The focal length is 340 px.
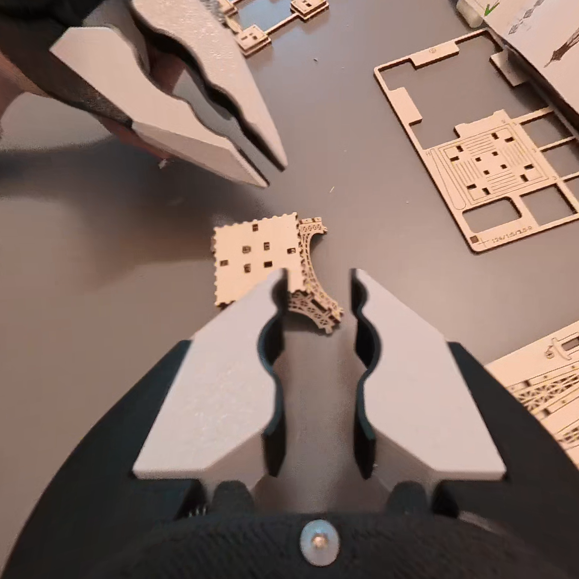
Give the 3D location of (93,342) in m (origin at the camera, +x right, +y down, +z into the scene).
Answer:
(-0.119, 0.034, 0.223)

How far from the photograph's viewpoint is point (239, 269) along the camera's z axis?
18.2 cm

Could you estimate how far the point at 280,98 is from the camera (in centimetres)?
27.1

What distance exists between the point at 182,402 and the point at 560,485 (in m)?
0.07

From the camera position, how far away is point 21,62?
0.521 ft

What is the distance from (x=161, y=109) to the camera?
0.546ft

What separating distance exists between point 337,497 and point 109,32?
0.23 meters

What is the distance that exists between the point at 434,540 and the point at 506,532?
14mm

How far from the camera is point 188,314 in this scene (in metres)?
0.21

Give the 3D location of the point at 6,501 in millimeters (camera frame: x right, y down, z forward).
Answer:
(-150, 114, 196)

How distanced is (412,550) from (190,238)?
0.22 metres

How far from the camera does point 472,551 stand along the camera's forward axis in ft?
0.15

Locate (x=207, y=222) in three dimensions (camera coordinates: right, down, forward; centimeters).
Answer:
(-5.3, -4.4, 24.0)

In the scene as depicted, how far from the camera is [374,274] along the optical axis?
197mm

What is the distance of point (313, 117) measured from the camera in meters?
0.26

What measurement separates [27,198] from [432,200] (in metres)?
0.30

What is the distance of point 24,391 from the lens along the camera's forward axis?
22.0 cm
